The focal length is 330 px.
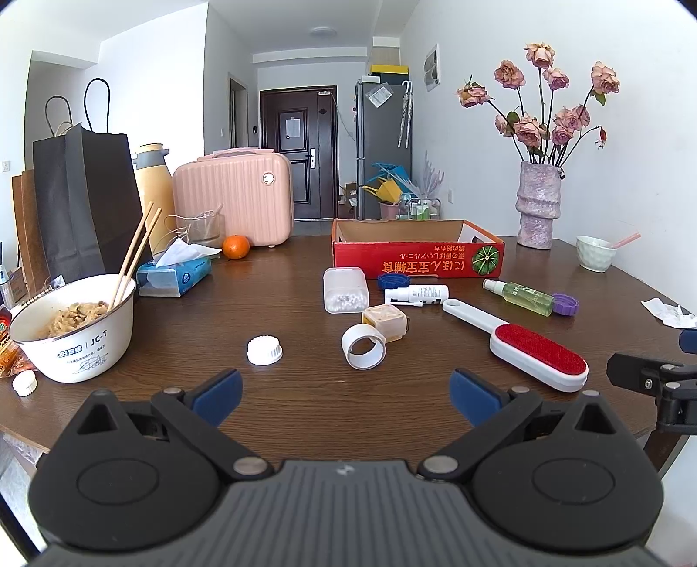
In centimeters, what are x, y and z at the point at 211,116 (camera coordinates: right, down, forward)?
(-133.6, -171.2, 267.5)

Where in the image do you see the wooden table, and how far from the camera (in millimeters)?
(283,314), 473 millimeters

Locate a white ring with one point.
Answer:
(364, 348)

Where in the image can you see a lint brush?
(521, 345)

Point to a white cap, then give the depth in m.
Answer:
(265,350), 0.357 m

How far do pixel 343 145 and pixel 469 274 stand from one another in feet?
15.208

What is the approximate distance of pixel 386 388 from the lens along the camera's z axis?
1.049 feet

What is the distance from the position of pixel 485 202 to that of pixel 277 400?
1.639 meters

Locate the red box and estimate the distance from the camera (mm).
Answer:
[418, 257], 580 mm

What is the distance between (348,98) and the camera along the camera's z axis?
4353 mm

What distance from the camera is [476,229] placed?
706 mm

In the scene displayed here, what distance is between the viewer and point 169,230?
0.764 meters

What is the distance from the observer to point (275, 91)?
4.266m

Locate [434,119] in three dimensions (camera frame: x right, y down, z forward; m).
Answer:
(0.703, -1.368, 2.286)

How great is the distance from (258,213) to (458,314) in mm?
544

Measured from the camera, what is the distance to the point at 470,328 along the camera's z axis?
0.424 m

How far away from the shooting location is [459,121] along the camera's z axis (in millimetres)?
1827

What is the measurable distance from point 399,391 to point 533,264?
55.8 cm

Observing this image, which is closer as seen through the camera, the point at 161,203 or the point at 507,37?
the point at 161,203

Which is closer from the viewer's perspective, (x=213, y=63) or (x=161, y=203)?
(x=161, y=203)

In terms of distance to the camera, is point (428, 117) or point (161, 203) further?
point (428, 117)

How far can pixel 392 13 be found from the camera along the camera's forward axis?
2.462m
